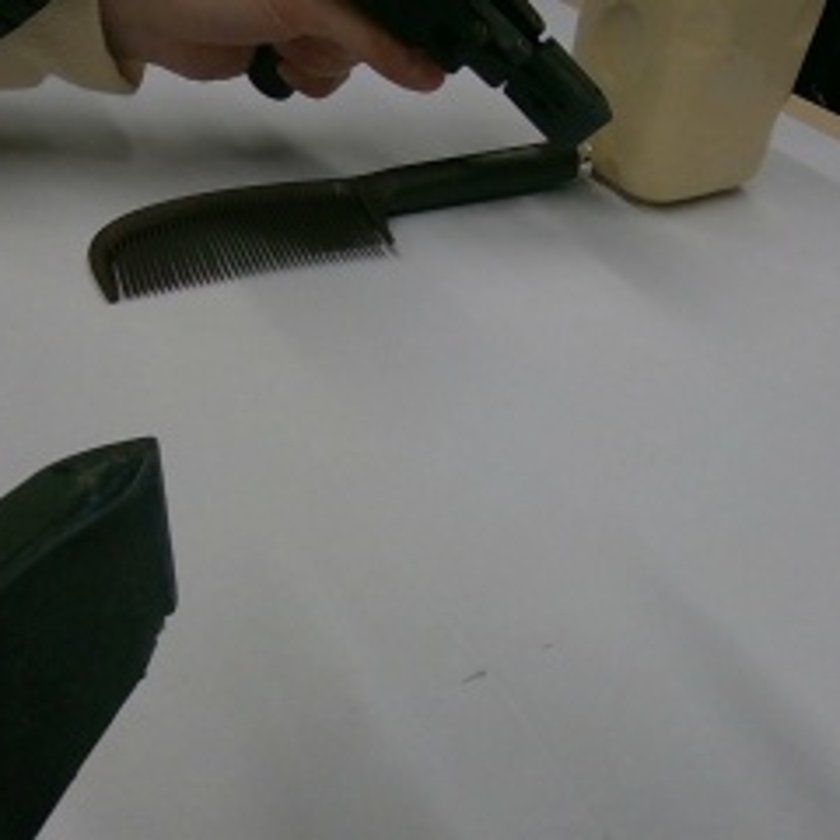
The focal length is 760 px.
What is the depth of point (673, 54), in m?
0.300
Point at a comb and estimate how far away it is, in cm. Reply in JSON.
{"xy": [243, 232], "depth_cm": 29.0}
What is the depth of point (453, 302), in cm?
27.7
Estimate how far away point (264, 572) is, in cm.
18.5
